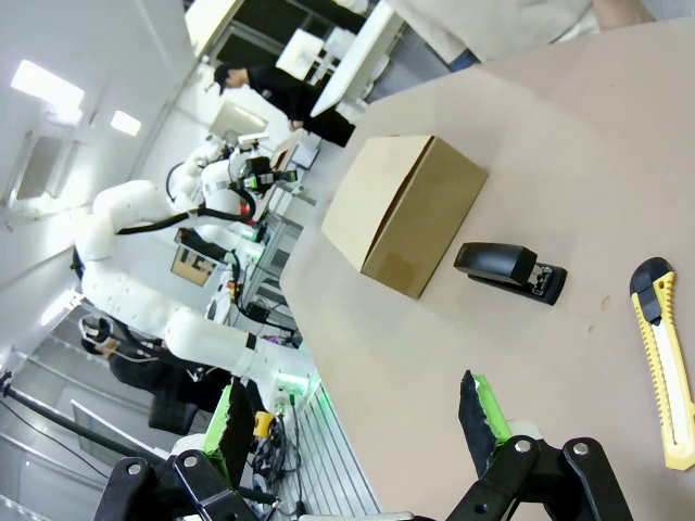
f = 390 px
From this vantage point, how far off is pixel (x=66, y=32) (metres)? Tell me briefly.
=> Looks like 1.76m.
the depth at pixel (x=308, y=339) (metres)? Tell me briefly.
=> Around 0.76m.
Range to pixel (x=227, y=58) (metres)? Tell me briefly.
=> 5.49m or so.
